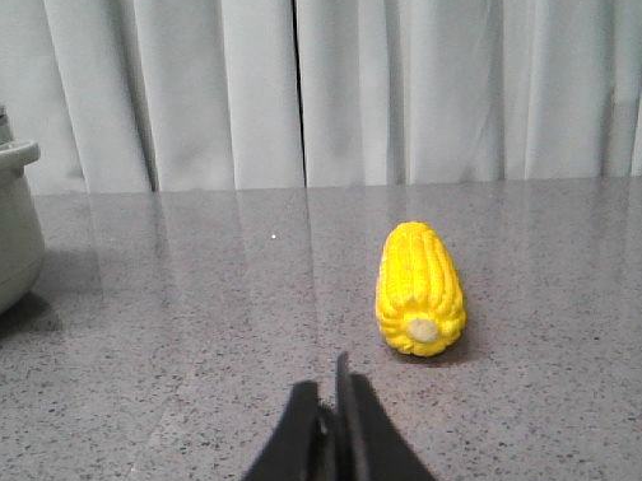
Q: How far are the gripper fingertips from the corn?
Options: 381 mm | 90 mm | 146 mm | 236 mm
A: 236 mm
